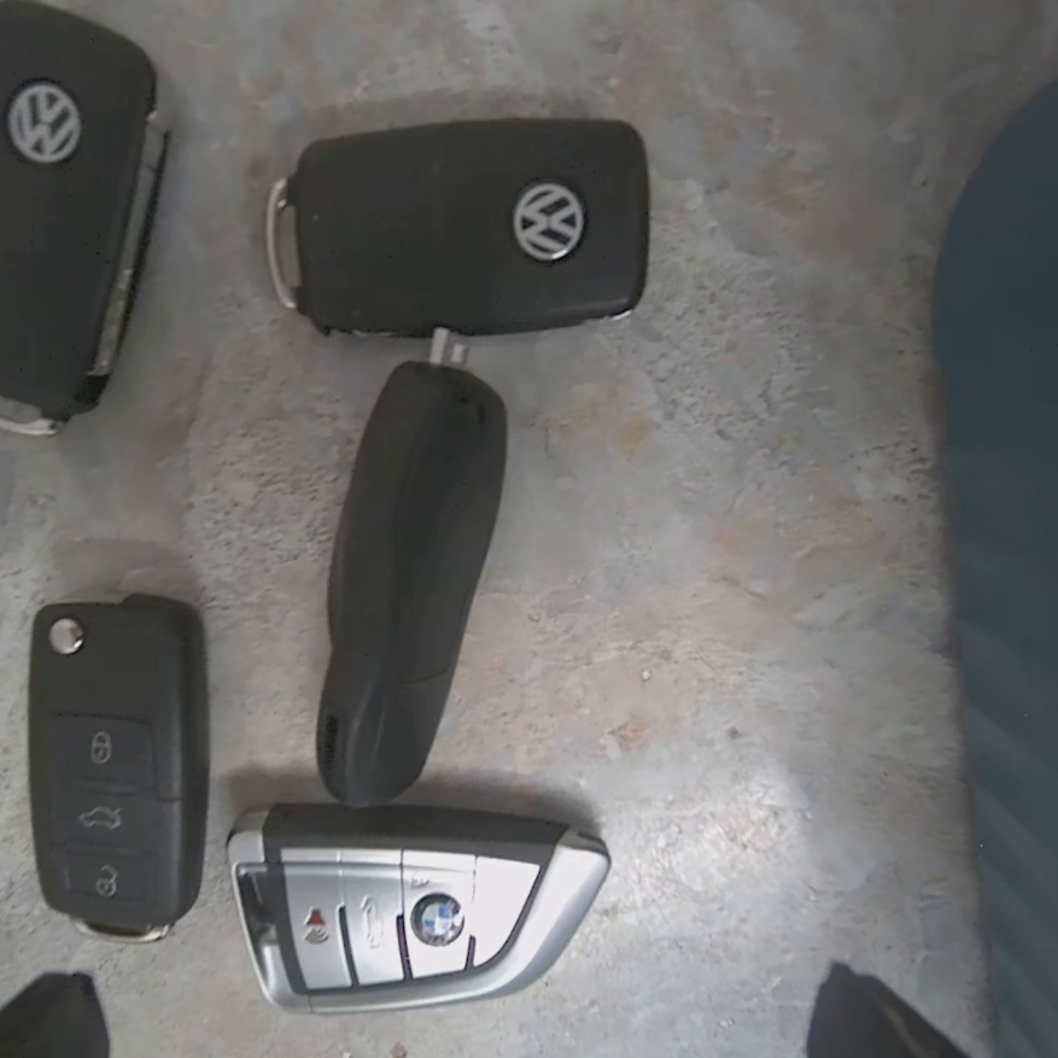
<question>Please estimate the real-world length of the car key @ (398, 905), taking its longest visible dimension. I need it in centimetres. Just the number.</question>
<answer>6.9</answer>
